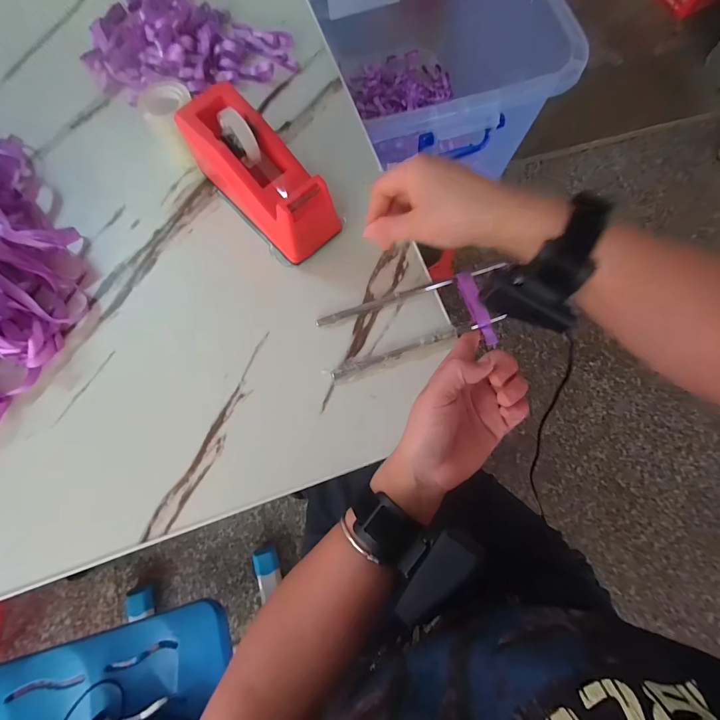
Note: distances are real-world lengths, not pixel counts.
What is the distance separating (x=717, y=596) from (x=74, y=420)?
135.3cm

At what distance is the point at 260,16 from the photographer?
436 millimetres

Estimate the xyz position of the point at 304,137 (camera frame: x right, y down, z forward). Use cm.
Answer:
(-5.9, -23.5, 39.1)

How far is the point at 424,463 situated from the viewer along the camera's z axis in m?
0.269

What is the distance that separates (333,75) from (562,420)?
0.964 metres

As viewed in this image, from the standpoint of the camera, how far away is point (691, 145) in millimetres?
1157

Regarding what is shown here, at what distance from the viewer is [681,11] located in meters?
1.222

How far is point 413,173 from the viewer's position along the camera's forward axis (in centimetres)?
26.6

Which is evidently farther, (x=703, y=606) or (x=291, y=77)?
(x=703, y=606)

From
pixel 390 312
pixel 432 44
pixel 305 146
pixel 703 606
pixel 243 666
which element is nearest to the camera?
pixel 243 666

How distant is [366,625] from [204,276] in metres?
0.321

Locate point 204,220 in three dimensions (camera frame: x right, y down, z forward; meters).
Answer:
(-0.152, -0.137, 0.363)

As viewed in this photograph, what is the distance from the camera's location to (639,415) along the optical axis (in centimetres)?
100.7

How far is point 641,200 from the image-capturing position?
3.702 ft

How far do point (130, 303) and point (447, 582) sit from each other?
355mm

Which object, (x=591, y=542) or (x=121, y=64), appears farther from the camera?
(x=591, y=542)

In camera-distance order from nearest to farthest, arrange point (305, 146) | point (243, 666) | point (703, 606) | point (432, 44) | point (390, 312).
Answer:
point (243, 666)
point (390, 312)
point (305, 146)
point (432, 44)
point (703, 606)

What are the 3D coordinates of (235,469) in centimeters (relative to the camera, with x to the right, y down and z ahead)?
(-10.2, 9.0, 30.3)

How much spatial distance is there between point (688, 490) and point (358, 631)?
1.125 m

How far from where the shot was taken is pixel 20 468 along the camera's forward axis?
316 mm

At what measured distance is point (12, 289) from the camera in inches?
12.36

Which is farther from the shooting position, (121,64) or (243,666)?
(121,64)

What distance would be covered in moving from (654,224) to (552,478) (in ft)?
2.823
